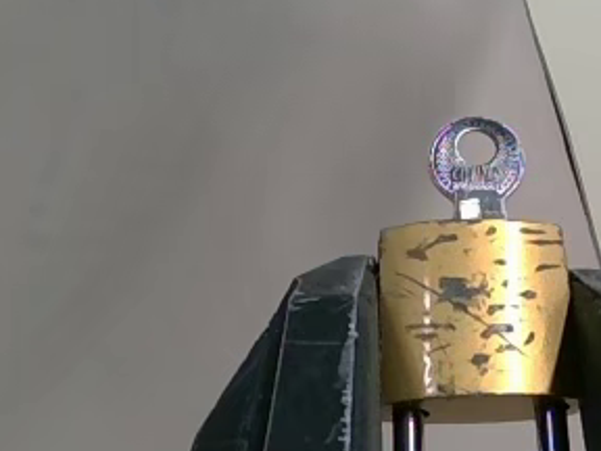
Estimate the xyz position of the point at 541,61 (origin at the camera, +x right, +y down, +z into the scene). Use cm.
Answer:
(9.5, -6.5, 31.6)

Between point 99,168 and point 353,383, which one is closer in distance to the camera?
point 353,383

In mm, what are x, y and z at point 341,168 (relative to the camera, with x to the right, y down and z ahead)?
(13, -17, 246)

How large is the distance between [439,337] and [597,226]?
210 mm

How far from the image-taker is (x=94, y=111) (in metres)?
0.220

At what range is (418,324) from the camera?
95 mm

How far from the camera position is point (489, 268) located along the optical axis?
96mm

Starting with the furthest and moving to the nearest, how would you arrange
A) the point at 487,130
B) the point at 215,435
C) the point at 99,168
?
the point at 99,168
the point at 487,130
the point at 215,435

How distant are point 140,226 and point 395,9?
13.3 cm

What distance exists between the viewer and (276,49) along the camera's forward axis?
257 millimetres

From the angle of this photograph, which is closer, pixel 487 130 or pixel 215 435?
pixel 215 435

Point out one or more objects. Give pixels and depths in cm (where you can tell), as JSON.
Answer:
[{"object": "brass padlock", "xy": [472, 316], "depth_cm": 9.3}, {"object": "key", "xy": [476, 163]}]

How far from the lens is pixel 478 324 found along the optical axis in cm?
9.2

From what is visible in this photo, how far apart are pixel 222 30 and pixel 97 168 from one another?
2.51 inches

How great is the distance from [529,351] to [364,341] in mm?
21

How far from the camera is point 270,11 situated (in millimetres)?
263

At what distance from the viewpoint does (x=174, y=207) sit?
0.711 ft

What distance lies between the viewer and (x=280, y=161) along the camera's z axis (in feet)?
0.779
